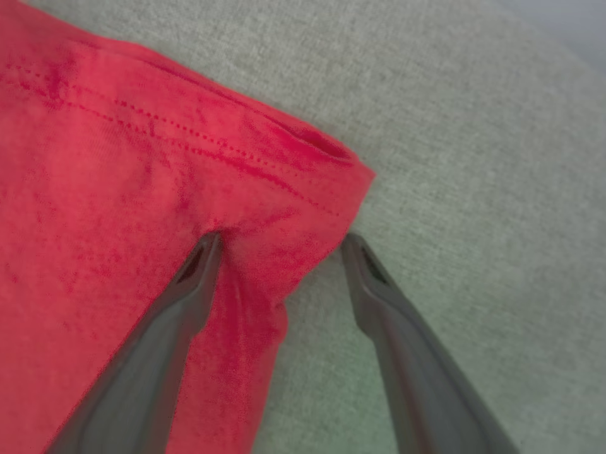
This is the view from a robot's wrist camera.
what's the real distance point (447, 389) to point (209, 71)
Round it. about 11cm
is the camera less than 4.7cm away from point (584, 115) no
Estimate the true distance between point (422, 381) and point (526, 79). Round it. about 10cm
